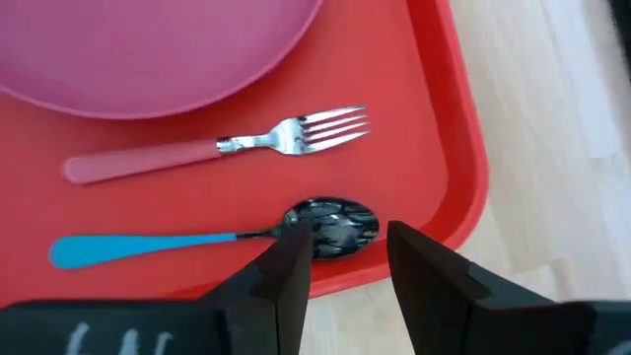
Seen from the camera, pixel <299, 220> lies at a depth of 8.4 in.
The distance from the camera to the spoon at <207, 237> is 8.3 in.
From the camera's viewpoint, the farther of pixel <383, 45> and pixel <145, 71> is pixel <383, 45>.
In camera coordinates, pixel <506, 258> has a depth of 9.6 in.
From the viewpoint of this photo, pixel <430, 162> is 9.5 in away.
